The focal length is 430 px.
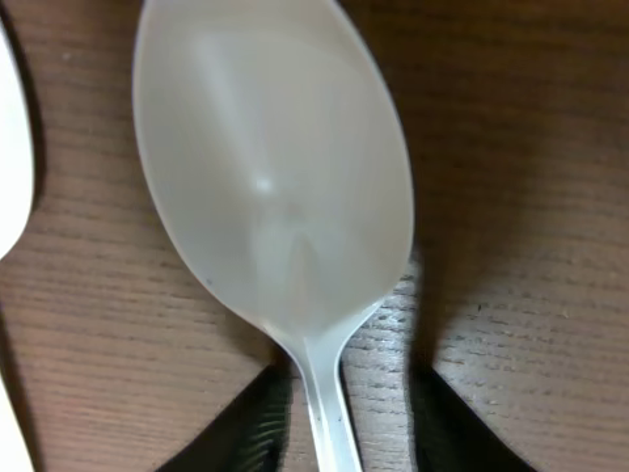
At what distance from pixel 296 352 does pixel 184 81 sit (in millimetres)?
51

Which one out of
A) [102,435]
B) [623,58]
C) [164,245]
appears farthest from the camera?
[102,435]

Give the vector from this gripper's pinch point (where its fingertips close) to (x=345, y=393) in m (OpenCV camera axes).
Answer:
(0.002, 0.003, 0.004)

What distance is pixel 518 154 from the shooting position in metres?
0.066

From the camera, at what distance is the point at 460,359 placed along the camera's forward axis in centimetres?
9.0

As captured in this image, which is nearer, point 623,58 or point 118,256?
point 623,58

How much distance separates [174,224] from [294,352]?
32 mm

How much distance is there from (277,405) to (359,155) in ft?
0.167

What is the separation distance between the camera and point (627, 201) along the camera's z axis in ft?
0.222

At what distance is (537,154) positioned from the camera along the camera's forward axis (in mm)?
65

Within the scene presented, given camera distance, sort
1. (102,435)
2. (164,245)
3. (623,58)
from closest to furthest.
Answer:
(623,58)
(164,245)
(102,435)

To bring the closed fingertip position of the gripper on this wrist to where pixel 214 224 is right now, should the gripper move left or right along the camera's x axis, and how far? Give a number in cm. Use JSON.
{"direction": "left", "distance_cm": 2.3}

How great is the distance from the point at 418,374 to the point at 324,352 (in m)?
0.019

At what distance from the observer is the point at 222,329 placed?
0.092 metres

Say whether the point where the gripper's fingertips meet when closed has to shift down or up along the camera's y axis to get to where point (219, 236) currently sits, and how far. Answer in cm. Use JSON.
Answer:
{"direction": "up", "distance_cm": 3.4}

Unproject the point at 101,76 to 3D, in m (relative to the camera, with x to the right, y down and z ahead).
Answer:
(-0.032, -0.024, 0.067)

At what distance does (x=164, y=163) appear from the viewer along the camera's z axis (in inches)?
2.76

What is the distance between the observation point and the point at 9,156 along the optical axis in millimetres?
74

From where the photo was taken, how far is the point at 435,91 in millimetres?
62

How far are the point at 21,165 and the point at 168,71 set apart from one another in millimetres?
33

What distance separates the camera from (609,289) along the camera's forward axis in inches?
3.03

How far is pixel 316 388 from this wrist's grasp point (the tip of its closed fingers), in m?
0.009

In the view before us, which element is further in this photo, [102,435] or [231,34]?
[102,435]

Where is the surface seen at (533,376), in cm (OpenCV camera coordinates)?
(4.9, 3.1, 9.0)

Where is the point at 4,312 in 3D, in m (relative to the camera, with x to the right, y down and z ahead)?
(-0.067, 0.017, 0.096)

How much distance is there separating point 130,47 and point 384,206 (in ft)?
0.148

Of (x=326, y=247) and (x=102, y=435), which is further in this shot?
(x=102, y=435)
